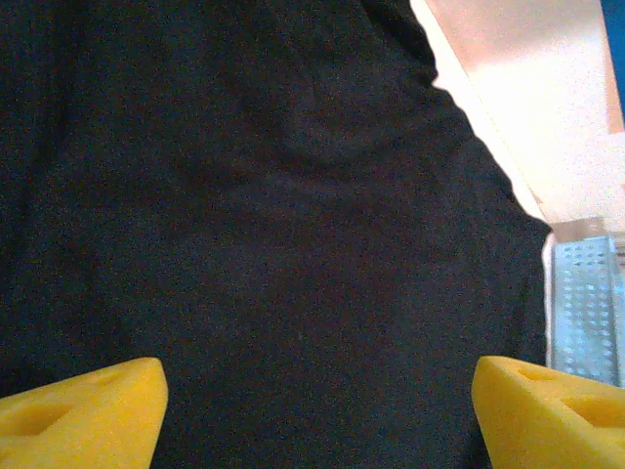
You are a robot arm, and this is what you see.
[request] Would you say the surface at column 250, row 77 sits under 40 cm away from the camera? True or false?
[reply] True
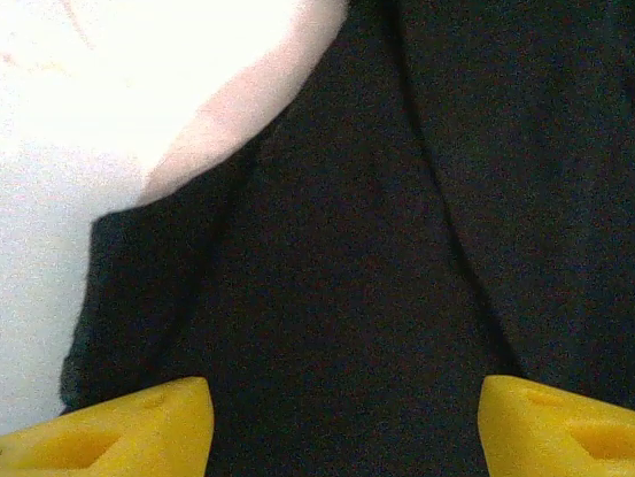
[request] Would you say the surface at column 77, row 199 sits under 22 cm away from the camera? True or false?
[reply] True
